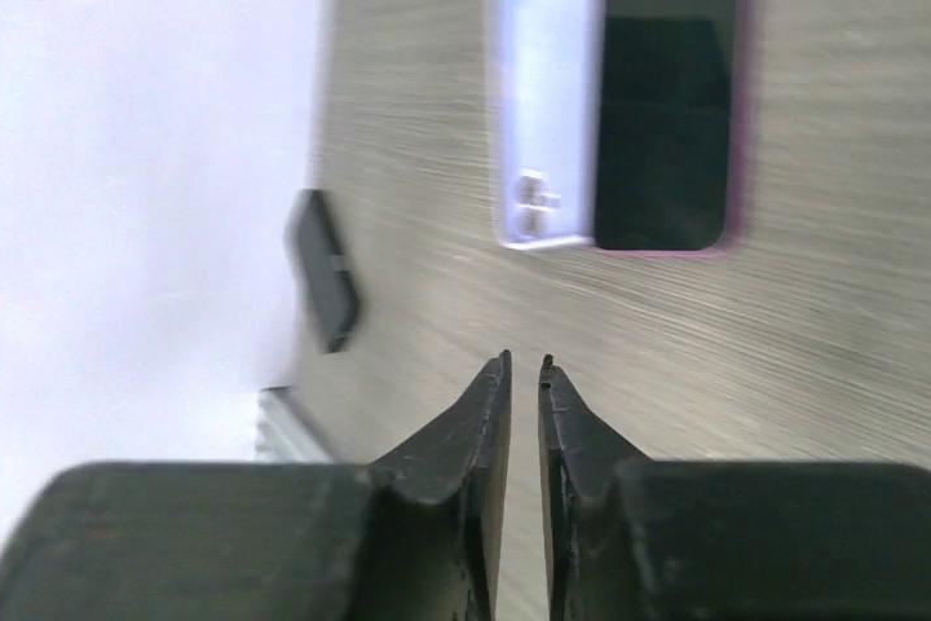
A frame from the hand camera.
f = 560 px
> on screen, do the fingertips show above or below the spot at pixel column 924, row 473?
above
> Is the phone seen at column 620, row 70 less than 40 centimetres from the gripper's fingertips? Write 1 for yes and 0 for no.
1
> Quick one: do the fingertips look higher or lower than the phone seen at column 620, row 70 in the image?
lower
